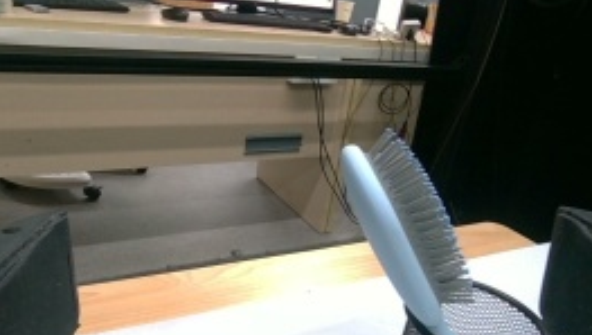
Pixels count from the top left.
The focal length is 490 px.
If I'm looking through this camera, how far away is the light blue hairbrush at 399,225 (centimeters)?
It's roughly 24 cm from the lens.
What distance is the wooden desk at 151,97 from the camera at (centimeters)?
It's 138 cm away.
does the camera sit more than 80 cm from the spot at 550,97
Yes
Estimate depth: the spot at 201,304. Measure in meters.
About 0.46 m from the camera.
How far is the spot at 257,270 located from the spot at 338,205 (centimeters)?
The distance is about 137 cm.
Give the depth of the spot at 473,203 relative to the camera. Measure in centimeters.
The depth is 163 cm.
